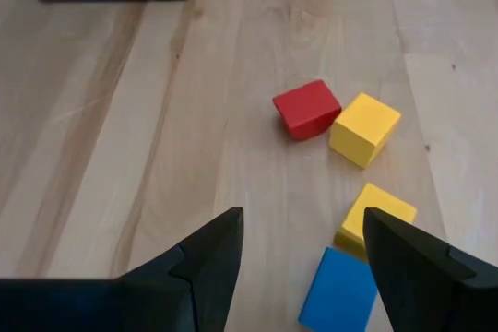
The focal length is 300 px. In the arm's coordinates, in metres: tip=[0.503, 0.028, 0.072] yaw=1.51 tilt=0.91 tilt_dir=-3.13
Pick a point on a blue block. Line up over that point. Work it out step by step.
Blue block: at (339, 290)
Going straight down, the gripper lands at: (304, 266)
Offset right in the image ≈ 0.017 m
Offset up in the image ≈ -0.017 m
Image right, in the arm's axes = (cos(yaw), sin(yaw)) = (cos(1.51), sin(1.51)) = (0.061, 0.998)
Image up, in the arm's axes = (-sin(yaw), cos(yaw)) = (-0.998, 0.061)
Move = offset right × image right + offset up × image up = 0.017 × (0.061, 0.998) + (-0.017) × (-0.998, 0.061) = (0.018, 0.016) m
Target = tip + move = (0.503, 0.028) + (0.018, 0.016) = (0.521, 0.044) m
Distance to move = √(0.018² + 0.016²) = 0.024 m
Lined up before moving (within 0.02 m)? 0.024 ≥ 0.02, so no
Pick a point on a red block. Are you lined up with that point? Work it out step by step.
Red block: at (306, 109)
Going straight down, the gripper lands at: (304, 266)
Offset right in the image ≈ 0.006 m
Offset up in the image ≈ 0.095 m
Image right, in the arm's axes = (cos(yaw), sin(yaw)) = (cos(1.51), sin(1.51)) = (0.061, 0.998)
Image up, in the arm's axes = (-sin(yaw), cos(yaw)) = (-0.998, 0.061)
Move = offset right × image right + offset up × image up = 0.006 × (0.061, 0.998) + 0.095 × (-0.998, 0.061) = (-0.094, 0.012) m
Target = tip + move = (0.503, 0.028) + (-0.094, 0.012) = (0.409, 0.040) m
Distance to move = √((-0.094)² + 0.012²) = 0.095 m
Lined up (within 0.02 m)? 0.095 ≥ 0.02, so no
